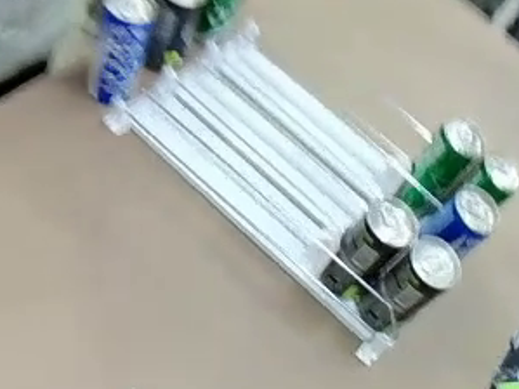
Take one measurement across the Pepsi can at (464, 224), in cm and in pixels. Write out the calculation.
Physical size ≈ 4.8 cm
Edge pixels: (446, 203), (479, 241)
Size in pixels = sqrt((479 - 446)^2 + (241 - 203)^2) = 50 px
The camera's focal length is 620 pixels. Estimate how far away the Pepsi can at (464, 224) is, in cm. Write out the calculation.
Distance = focal length * physical size / size in pixels = 620 * 4.8 / 50 = 59.5 cm
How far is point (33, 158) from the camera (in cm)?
61.0
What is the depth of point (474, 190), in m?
0.59
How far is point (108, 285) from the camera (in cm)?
57.4
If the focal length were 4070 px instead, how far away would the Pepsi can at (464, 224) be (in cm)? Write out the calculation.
Distance = focal length * physical size / size in pixels = 4070 * 4.8 / 50 = 390.7 cm
